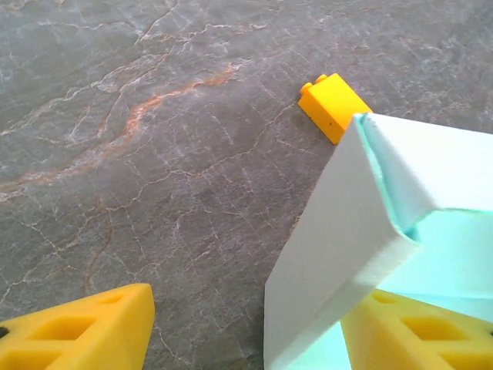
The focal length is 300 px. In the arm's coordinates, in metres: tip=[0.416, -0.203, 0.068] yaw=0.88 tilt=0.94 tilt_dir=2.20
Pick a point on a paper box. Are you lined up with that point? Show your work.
Paper box: at (396, 220)
Where the gripper would land if lowered vertically: (211, 308)
Offset right in the picture ~ 0.015 m
Offset up in the picture ~ 0.010 m
Picture right, in the arm's axes = (cos(yaw), sin(yaw)) = (cos(0.88), sin(0.88)) = (0.637, 0.771)
Picture up, in the arm's axes = (-sin(yaw), cos(yaw)) = (-0.771, 0.637)
Move = offset right * picture right + offset up * picture up = 0.015 * (0.637, 0.771) + 0.010 * (-0.771, 0.637) = (0.002, 0.018) m
New position = tip + move = (0.416, -0.203) + (0.002, 0.018) = (0.418, -0.185) m
Distance to move = sqrt(0.002**2 + 0.018**2) = 0.018 m
Lined up (within 0.02 m)? 0.018 < 0.02, so yes
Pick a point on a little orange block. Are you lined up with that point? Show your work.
Little orange block: at (329, 102)
Where the gripper would land if lowered vertically: (211, 308)
Offset right in the picture ~ 0.068 m
Offset up in the picture ~ 0.123 m
Picture right, in the arm's axes = (cos(yaw), sin(yaw)) = (cos(0.88), sin(0.88)) = (0.637, 0.771)
Picture up, in the arm's axes = (-sin(yaw), cos(yaw)) = (-0.771, 0.637)
Move = offset right * picture right + offset up * picture up = 0.068 * (0.637, 0.771) + 0.123 * (-0.771, 0.637) = (-0.052, 0.131) m
New position = tip + move = (0.416, -0.203) + (-0.052, 0.131) = (0.364, -0.072) m
Distance to move = sqrt((-0.052)**2 + 0.131**2) = 0.141 m
Lined up (within 0.02 m)? 0.141 >= 0.02, so no
